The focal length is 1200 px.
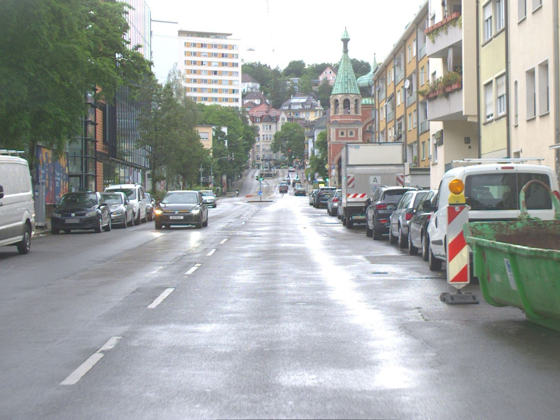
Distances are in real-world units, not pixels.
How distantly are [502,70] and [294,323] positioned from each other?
3170 cm

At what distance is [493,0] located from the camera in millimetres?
44417

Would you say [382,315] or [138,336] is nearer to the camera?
[138,336]

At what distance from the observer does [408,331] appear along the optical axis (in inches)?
473

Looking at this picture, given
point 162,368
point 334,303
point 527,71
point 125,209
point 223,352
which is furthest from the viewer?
point 125,209

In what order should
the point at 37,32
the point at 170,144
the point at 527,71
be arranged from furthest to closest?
the point at 170,144 > the point at 37,32 > the point at 527,71

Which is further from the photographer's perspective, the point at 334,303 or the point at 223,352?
the point at 334,303

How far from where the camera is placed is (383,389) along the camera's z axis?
8654 mm

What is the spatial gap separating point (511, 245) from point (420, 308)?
2013 millimetres

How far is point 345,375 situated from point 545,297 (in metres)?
3.55

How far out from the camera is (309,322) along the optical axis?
42.2 feet

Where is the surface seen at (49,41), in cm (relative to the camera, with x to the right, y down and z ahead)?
(-784, -569, 4077)

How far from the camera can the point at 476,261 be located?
624 inches

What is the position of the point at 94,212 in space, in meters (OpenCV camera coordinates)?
(-6.22, 0.07, 40.28)

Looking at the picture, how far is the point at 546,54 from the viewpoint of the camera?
34737 millimetres

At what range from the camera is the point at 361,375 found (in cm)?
916

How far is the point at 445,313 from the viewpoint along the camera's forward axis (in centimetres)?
1396

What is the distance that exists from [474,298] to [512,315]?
1960 mm

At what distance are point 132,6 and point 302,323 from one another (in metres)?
42.7

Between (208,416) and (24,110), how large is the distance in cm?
3597

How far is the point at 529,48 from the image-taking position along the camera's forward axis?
37.2 metres

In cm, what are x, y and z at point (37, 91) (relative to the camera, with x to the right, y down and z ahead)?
(-837, -406, 4151)

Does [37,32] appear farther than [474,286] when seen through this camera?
Yes
